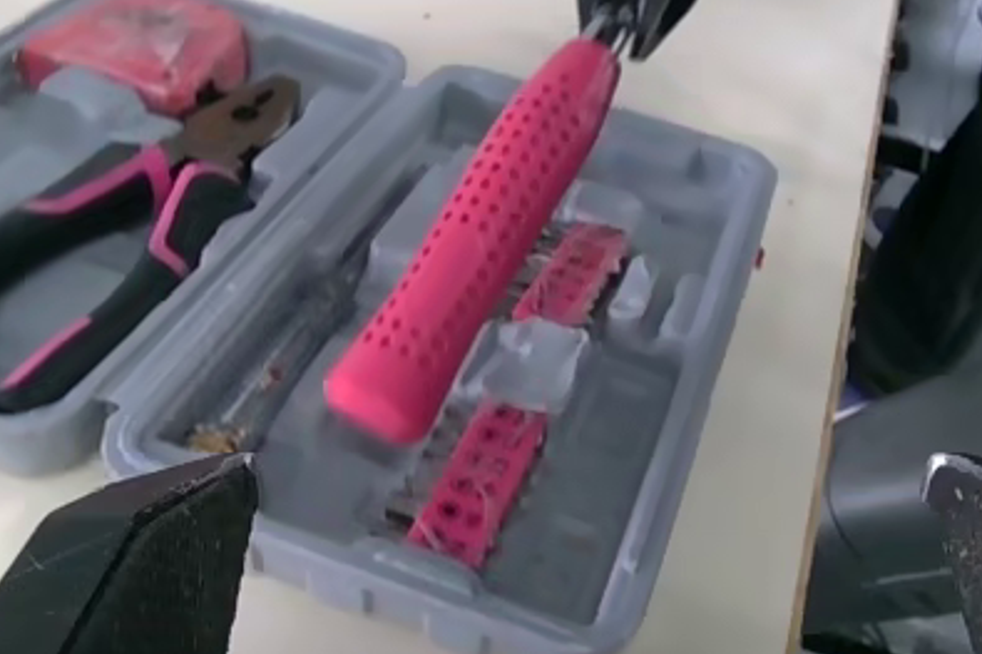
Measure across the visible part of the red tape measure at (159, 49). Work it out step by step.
Real size ~ 6.5 cm
Edges: (48, 25), (247, 69)
Size in the image = sqrt((247 - 48)**2 + (69 - 25)**2) = 204 px
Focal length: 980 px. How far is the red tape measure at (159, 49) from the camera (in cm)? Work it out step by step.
Depth = focal length * real size / size in the image = 980 * 6.5 / 204 = 31.2 cm
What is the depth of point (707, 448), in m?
0.257
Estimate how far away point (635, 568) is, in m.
0.198
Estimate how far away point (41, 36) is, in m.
0.311
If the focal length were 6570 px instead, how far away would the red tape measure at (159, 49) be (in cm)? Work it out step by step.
Depth = focal length * real size / size in the image = 6570 * 6.5 / 204 = 209.3 cm
